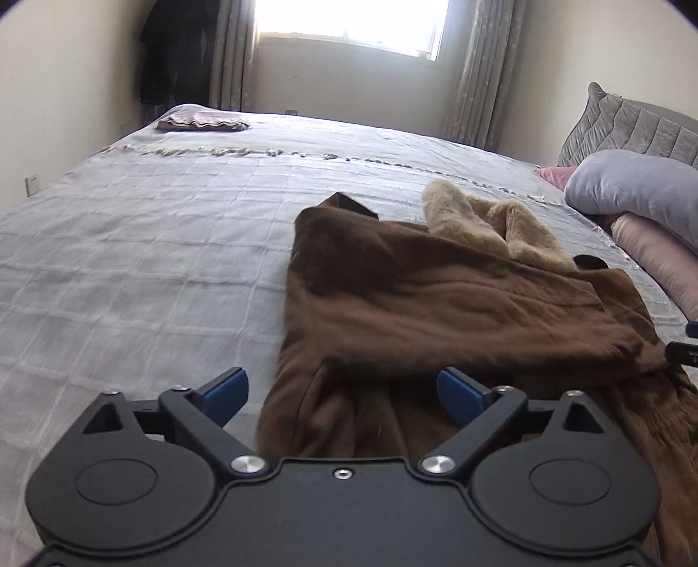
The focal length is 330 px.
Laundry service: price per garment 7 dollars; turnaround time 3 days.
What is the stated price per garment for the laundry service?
The stated price is 7 dollars per garment.
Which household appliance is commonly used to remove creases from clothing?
An iron
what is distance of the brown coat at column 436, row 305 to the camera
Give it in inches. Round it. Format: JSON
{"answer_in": 11}
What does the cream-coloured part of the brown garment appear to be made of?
It appears to be made of a soft, fluffy, fur-like material.
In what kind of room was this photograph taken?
A bedroom
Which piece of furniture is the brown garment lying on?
The bed
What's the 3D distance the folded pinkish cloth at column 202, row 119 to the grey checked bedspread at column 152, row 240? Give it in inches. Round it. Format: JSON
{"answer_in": 30}
